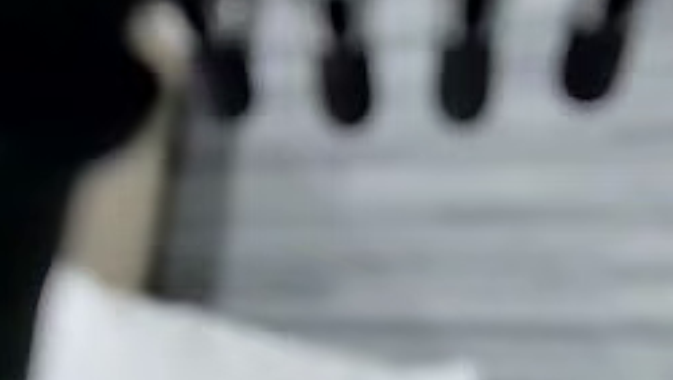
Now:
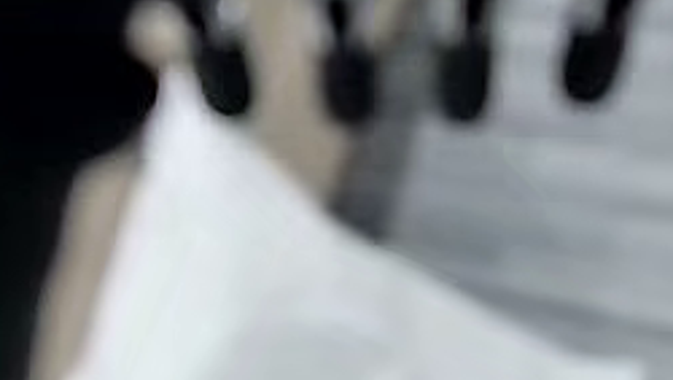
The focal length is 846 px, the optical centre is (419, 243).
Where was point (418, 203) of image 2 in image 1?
[244, 255]
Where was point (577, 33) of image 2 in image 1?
on the gripper
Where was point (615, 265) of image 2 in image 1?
[433, 275]
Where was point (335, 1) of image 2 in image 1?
on the gripper
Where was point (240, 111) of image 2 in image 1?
on the gripper
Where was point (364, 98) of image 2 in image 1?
on the gripper
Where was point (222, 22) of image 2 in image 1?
on the gripper
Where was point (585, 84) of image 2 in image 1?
on the gripper
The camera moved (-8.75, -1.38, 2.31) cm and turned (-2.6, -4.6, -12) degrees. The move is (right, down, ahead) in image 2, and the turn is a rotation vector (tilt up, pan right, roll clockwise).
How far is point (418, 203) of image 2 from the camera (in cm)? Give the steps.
Match in image 1: (244, 255)
Lens distortion: small
Corrected for the turn = (244, 255) rotated by (2.6, 4.6, 12) degrees = (318, 188)
Shift in x = 318 - 418 = -100 px
Pixels from centre = 318 - 419 = -101 px
Depth = (focal length * move right - pixels from centre * move ahead) / shift = (846 * (-8.75) - (-101) * 2.31) / (-100) = (-7402.5 - (-233.31)) / (-100) = -7169.19 / (-100) = 71.7 cm
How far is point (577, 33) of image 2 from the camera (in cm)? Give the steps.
Match in image 1: it moves with the camera, so can't triangulate
Estimated depth: about 15.5 cm
